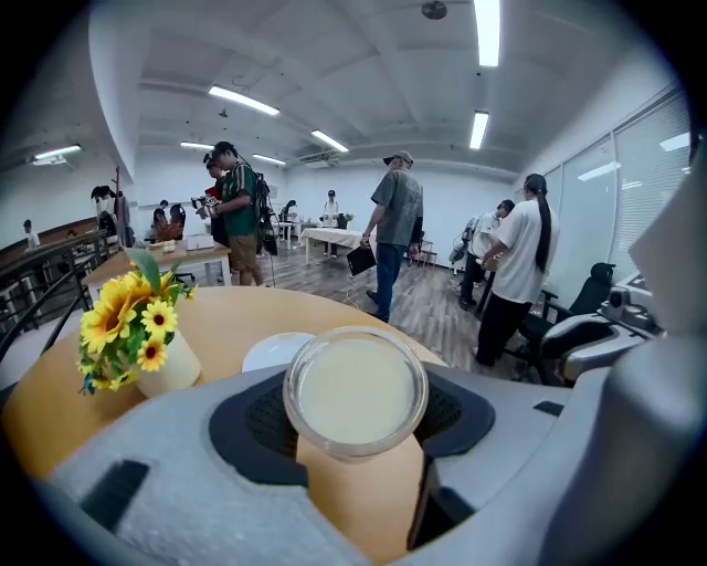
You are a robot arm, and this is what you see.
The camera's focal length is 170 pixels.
The dish at (276,352) is how far from the camera? Reply in plain English. Answer: Estimated at 0.273m.
How far off is the point at (439,310) from whoever took this picture? Reply in plain English. Answer: About 2.123m from the camera.
What's the distance from my viewpoint to the point at (381,306)? Reply in plain English. Answer: 1.564m.
Find the depth of the point at (266,302). Reply in plain English. Answer: Estimated at 0.444m.
Tell me the distance from the viewpoint to the point at (225,299). Reply in plain English. Answer: 0.426m.
